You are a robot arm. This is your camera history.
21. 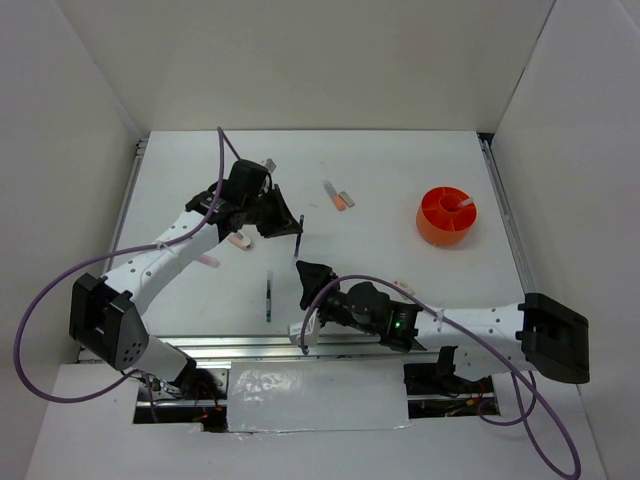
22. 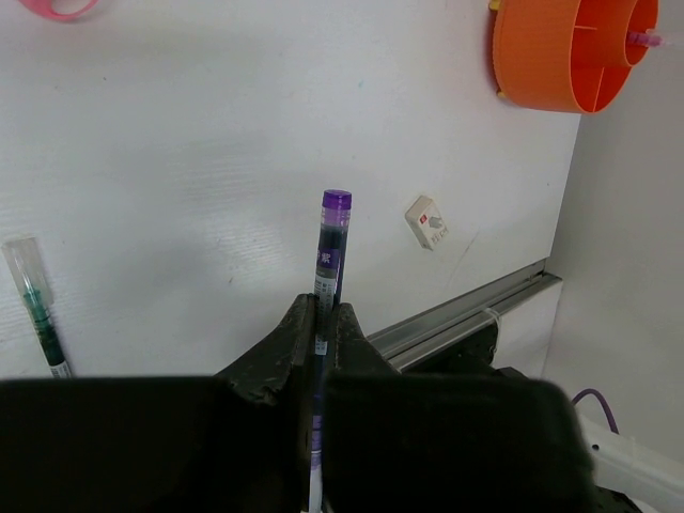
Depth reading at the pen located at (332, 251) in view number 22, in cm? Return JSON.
{"answer_cm": 13.7}
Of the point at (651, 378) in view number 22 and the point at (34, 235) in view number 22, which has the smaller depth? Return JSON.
{"answer": "point at (34, 235) in view number 22"}
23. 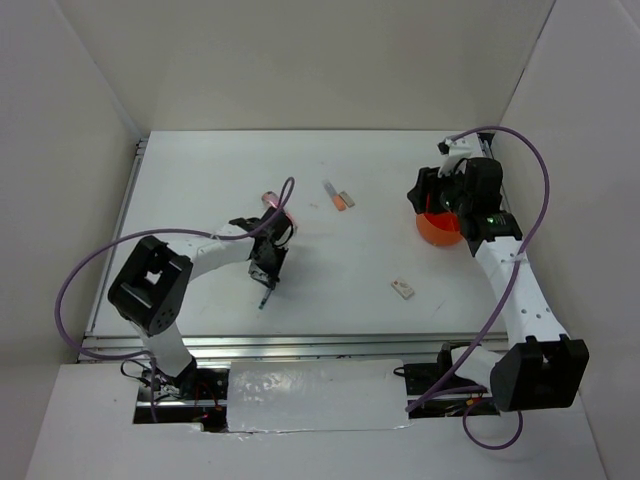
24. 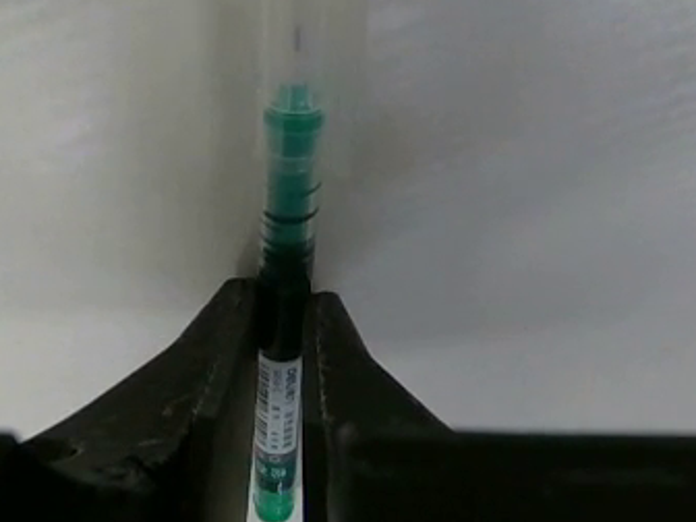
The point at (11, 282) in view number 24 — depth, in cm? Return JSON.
{"answer_cm": 14.5}
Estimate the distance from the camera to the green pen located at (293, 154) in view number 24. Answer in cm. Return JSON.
{"answer_cm": 12.7}
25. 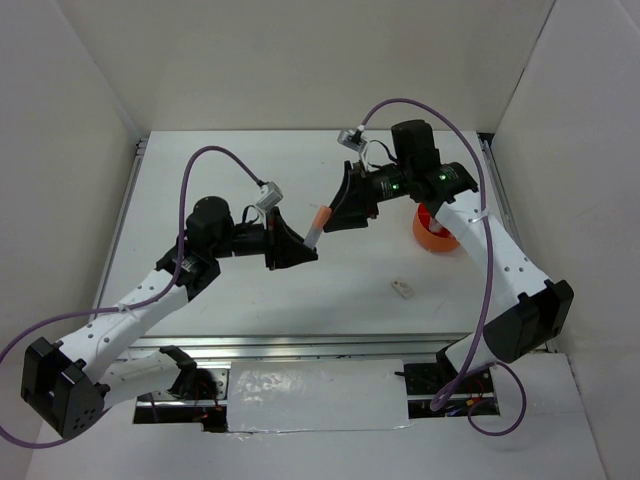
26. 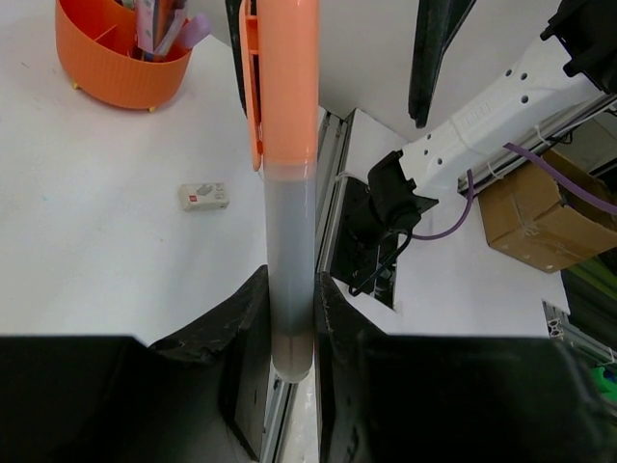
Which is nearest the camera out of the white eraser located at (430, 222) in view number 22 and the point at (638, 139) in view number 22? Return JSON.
{"answer": "white eraser located at (430, 222) in view number 22"}
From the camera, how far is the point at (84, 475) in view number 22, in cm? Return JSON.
{"answer_cm": 3.0}
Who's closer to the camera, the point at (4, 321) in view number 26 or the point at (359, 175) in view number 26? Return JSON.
{"answer": "point at (4, 321) in view number 26"}
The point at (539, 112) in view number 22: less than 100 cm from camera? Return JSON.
{"answer": true}
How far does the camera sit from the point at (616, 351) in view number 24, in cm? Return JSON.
{"answer_cm": 17.5}
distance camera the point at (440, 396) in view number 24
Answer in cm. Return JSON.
{"answer_cm": 17.9}
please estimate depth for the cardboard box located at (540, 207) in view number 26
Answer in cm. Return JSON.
{"answer_cm": 67.5}
